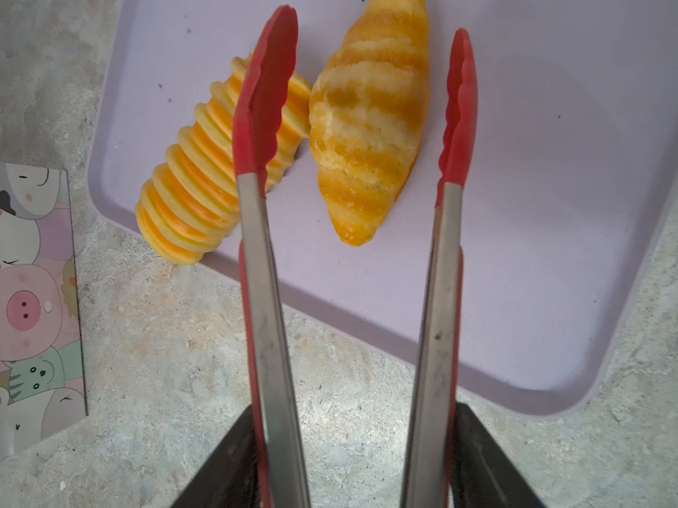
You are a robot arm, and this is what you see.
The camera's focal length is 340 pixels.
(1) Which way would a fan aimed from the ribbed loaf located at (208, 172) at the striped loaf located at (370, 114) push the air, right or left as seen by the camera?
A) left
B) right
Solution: B
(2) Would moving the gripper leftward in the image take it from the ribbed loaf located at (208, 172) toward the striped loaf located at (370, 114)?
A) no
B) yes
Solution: A
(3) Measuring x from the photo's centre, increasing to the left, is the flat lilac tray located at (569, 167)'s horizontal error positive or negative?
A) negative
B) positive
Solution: A
